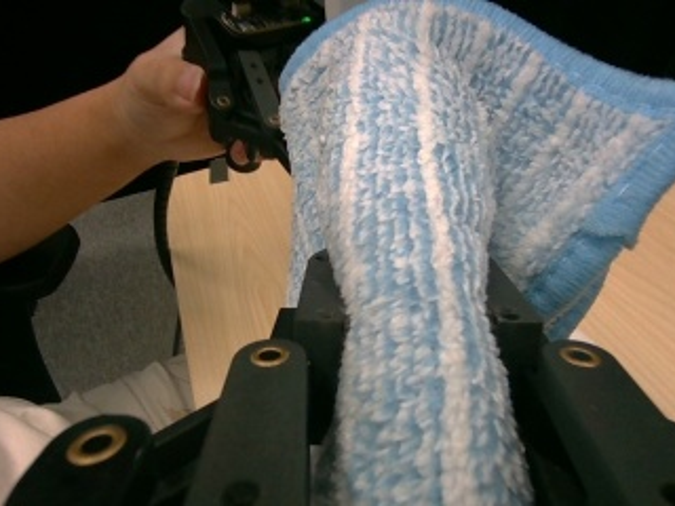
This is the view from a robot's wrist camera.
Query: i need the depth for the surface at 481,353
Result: roughly 2.7 in
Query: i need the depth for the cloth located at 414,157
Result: roughly 3.4 in
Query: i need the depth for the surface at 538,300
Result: roughly 5.0 in
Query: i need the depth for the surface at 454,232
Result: roughly 3.2 in
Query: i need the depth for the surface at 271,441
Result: roughly 2.1 in
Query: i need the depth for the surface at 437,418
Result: roughly 2.4 in
